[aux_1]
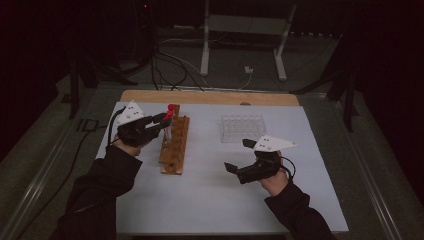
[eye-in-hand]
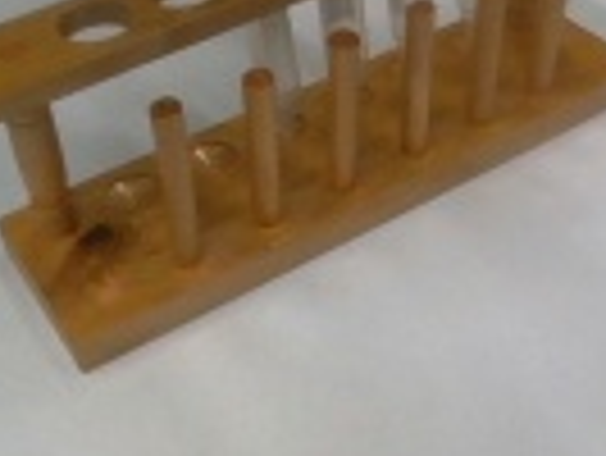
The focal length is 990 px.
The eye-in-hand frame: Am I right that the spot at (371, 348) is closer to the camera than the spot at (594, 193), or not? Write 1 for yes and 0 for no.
1
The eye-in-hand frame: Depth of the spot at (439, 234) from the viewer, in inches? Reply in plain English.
The distance from the camera to the spot at (439, 234) comes out to 13.5 inches.
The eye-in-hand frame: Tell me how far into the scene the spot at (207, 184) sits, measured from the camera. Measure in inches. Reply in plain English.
In camera coordinates, the spot at (207, 184) has a depth of 13.4 inches.
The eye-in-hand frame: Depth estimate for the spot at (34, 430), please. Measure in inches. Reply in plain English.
The camera is separated from the spot at (34, 430) by 11.4 inches.
